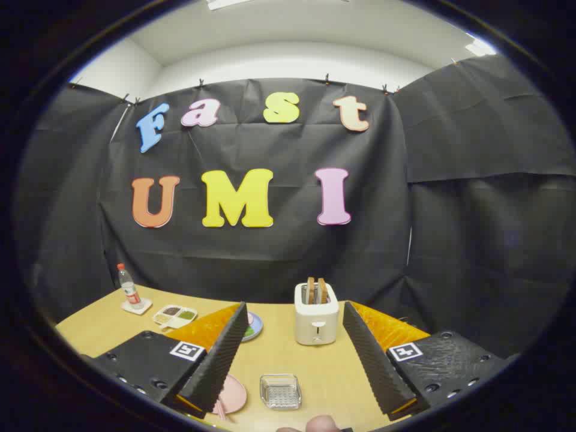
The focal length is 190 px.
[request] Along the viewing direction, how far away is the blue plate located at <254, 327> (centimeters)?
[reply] 54 cm
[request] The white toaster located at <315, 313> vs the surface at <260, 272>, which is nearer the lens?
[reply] The white toaster located at <315, 313>
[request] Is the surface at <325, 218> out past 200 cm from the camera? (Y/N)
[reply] N
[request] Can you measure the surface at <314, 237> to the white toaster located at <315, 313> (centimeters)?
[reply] 48 cm
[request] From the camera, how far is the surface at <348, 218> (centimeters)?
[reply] 89 cm
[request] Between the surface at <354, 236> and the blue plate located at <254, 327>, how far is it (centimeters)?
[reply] 65 cm
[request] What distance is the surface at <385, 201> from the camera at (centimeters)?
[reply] 86 cm
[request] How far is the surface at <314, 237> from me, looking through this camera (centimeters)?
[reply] 89 cm
